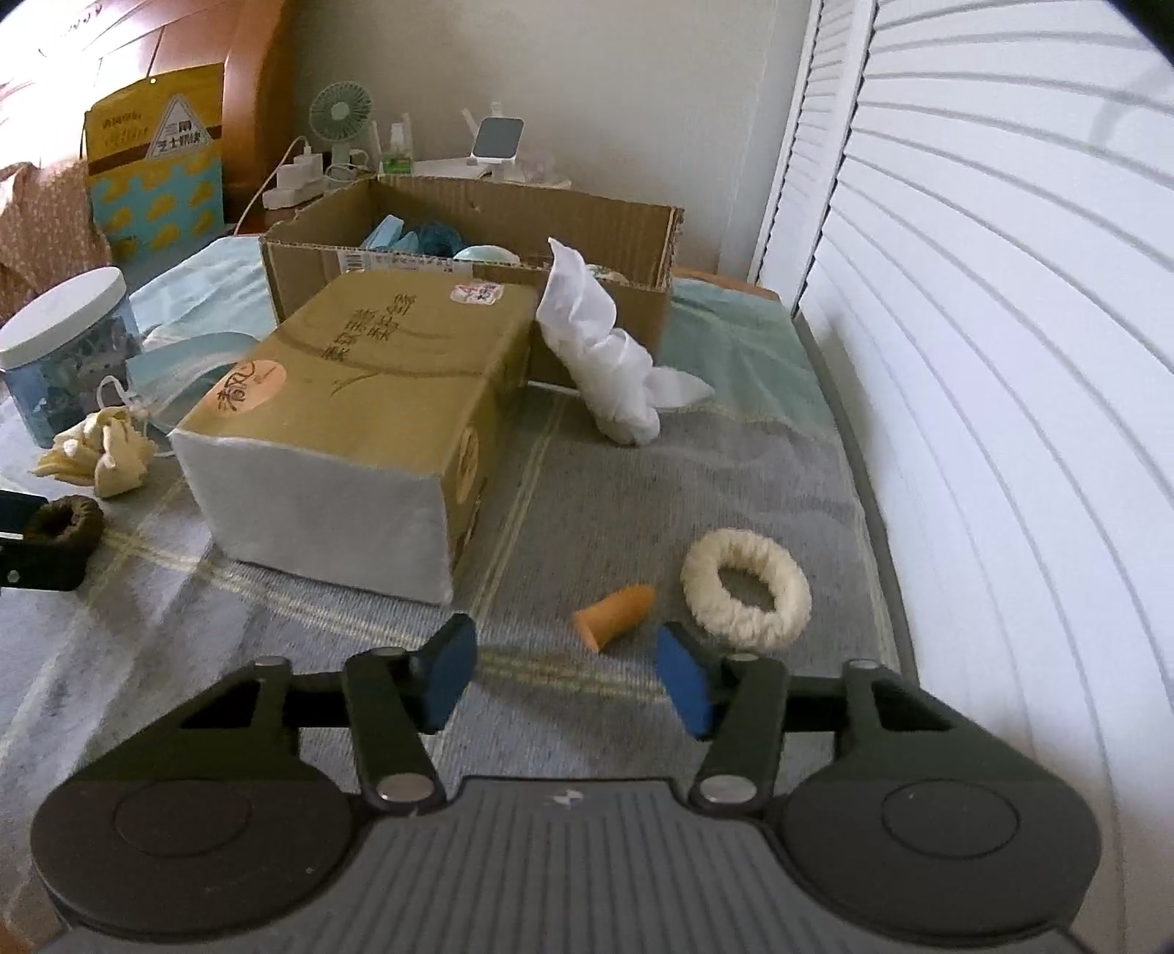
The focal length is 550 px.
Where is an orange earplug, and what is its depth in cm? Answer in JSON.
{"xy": [615, 613], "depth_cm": 16.3}
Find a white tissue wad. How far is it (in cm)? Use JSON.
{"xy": [606, 368], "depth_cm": 21.6}
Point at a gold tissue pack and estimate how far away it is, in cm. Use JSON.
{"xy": [353, 434], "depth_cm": 14.2}
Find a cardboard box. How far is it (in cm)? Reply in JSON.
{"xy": [470, 221], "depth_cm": 34.1}
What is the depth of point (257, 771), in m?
0.053
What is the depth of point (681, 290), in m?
0.383
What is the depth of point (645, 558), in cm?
19.1
